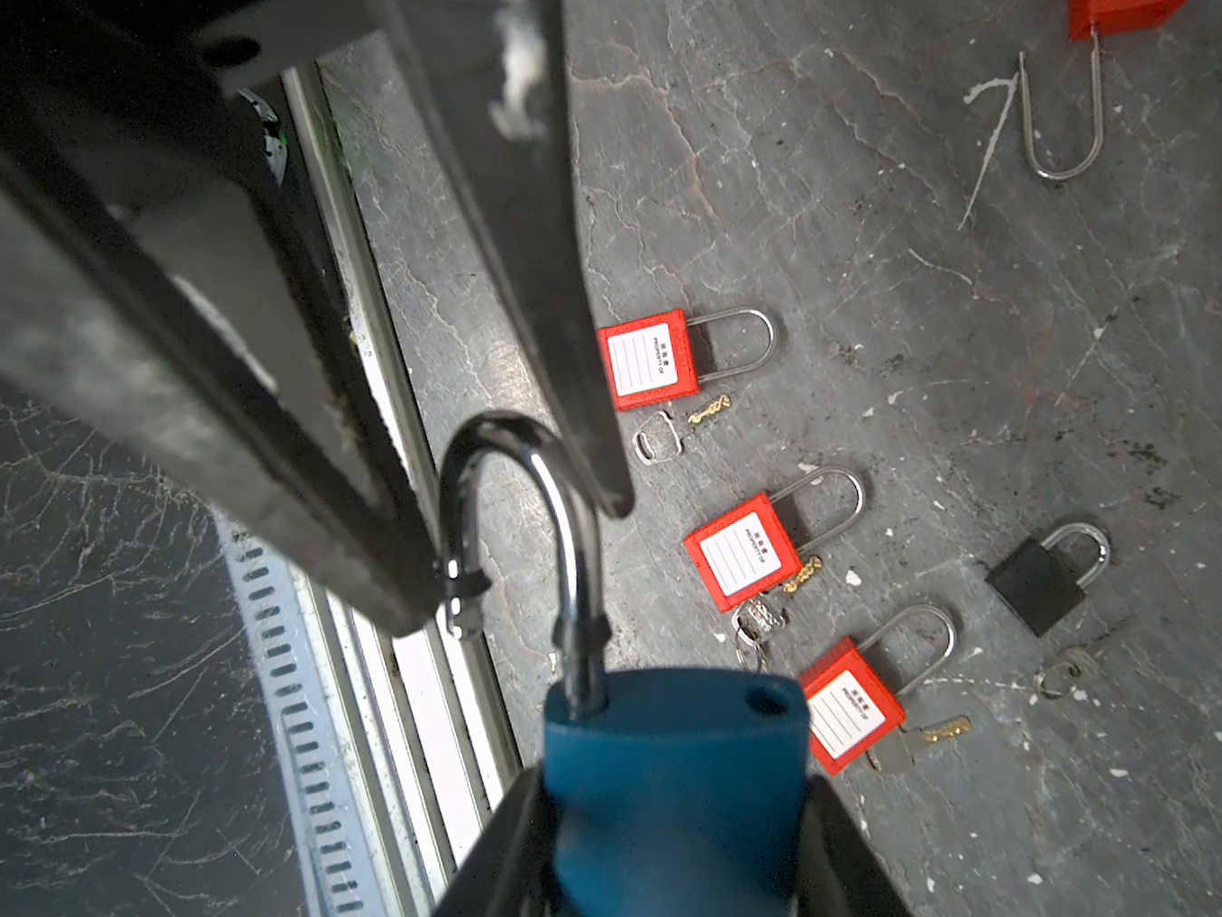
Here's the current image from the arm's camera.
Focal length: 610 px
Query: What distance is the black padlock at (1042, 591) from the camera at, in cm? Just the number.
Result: 27
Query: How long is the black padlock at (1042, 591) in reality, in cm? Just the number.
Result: 5
